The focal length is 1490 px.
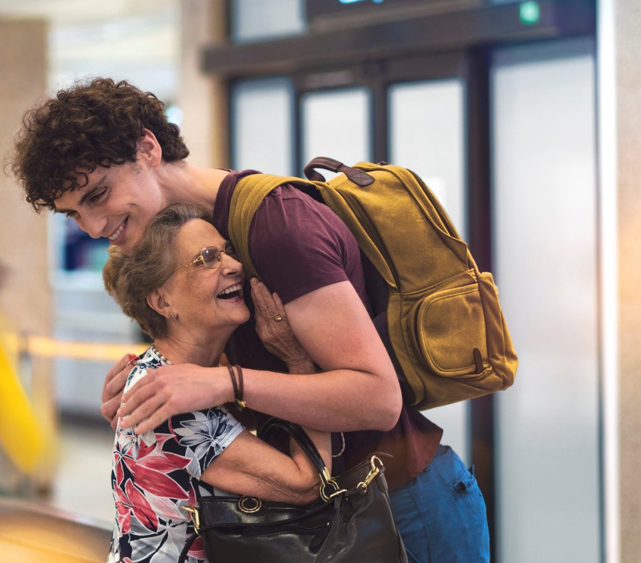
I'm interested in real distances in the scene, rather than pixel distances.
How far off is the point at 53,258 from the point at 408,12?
12.1 metres

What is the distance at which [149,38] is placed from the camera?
53.8 ft

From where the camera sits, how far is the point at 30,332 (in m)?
11.9

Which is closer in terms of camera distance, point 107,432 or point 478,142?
point 478,142

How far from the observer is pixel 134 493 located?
2.35 metres

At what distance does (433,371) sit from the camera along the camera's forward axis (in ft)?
8.12

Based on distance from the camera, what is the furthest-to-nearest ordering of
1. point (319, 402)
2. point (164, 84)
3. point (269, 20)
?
point (164, 84) → point (269, 20) → point (319, 402)

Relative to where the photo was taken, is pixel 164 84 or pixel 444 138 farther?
pixel 164 84

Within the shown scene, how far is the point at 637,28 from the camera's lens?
5485 mm

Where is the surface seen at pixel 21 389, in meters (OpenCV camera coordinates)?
(-1.42, 0.52, 7.13)

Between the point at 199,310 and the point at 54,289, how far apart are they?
14.4 m

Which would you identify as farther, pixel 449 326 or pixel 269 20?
pixel 269 20

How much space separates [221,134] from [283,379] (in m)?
6.64

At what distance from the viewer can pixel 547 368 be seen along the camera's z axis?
6798 mm

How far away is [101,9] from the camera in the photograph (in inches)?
480

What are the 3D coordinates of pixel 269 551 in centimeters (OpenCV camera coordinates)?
(-8, 41, 228)

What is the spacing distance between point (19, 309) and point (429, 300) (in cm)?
979

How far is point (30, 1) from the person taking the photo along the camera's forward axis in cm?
1114

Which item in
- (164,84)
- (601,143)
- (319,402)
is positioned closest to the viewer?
(319,402)

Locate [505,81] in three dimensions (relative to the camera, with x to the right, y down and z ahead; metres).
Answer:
(0.87, -0.94, 6.95)

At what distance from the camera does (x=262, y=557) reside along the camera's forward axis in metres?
2.28

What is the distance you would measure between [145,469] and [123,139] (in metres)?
0.52

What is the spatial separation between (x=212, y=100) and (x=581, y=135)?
2.87 meters
